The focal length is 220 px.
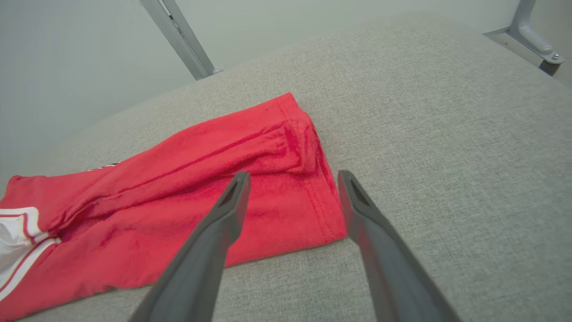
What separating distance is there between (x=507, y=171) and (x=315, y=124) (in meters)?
0.159

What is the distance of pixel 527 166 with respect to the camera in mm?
155

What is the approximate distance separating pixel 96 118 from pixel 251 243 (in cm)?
88.9

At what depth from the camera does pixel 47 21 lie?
1.717 ft

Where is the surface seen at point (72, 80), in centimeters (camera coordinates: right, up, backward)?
(-65.1, 24.4, -64.7)

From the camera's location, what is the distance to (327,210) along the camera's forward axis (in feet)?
0.560

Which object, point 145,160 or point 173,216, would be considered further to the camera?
point 145,160

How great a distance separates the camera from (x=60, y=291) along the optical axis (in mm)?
187

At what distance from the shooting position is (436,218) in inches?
5.98

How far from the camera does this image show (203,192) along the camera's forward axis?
200 mm

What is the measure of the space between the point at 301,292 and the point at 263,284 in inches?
1.12

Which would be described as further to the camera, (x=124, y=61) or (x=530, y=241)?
(x=124, y=61)

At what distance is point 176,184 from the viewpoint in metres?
0.196

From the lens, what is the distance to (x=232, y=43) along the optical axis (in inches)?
25.15

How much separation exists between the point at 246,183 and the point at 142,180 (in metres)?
0.158

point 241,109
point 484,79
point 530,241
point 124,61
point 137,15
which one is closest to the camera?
point 530,241

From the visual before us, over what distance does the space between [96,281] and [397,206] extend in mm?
253

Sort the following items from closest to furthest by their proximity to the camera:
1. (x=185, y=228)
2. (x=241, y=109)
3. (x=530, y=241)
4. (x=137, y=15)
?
(x=530, y=241), (x=185, y=228), (x=241, y=109), (x=137, y=15)

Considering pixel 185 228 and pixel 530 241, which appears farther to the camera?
pixel 185 228

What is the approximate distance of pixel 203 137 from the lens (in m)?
0.219

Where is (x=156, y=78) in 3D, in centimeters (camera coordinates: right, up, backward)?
(-40.0, 25.4, -68.0)

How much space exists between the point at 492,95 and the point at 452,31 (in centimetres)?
13.0

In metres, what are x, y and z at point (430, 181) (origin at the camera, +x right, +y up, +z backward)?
(0.111, -0.016, -0.166)
